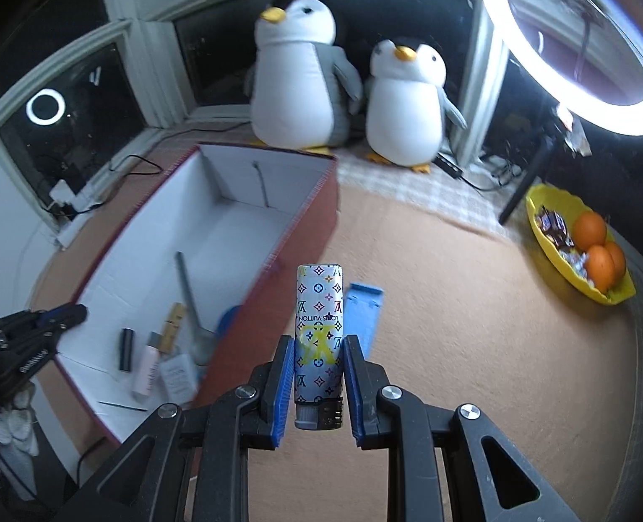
distance between the surface at (332, 61) and the surface at (216, 302): 36.9 centimetres
measured depth of the patterned silver lighter: 11.4 centimetres
